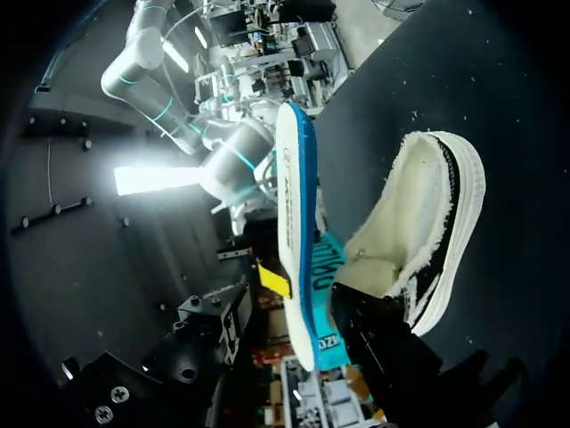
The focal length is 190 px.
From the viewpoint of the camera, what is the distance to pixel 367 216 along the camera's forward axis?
0.343 metres

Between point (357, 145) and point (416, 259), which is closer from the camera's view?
point (416, 259)

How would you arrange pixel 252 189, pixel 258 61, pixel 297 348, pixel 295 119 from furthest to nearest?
pixel 258 61 > pixel 252 189 > pixel 297 348 > pixel 295 119

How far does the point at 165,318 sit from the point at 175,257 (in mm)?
1192

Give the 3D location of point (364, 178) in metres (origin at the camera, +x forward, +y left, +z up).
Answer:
(0.318, -0.135, 0.073)

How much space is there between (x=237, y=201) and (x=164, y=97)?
1.404 ft

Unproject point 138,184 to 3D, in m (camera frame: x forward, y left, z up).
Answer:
(1.525, 1.642, 0.380)

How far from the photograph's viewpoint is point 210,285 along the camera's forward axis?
4030mm

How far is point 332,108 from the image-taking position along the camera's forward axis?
0.366 m

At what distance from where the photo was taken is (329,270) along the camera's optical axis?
0.470 meters

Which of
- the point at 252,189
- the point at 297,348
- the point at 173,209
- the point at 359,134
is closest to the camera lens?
the point at 297,348

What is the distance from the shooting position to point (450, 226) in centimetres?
8.8

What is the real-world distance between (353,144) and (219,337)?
1.170ft

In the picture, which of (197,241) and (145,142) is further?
(197,241)

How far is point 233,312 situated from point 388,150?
9.84 inches

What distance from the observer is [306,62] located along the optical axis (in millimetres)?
1597

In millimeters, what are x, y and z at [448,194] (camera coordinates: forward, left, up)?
(87, -100, 15)

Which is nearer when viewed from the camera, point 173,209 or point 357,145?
point 357,145

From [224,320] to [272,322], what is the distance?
4.361m

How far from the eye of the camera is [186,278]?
325.5 cm

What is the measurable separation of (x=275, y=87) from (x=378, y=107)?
3.923 meters

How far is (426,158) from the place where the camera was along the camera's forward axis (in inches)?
4.52

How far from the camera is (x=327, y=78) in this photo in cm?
167.8
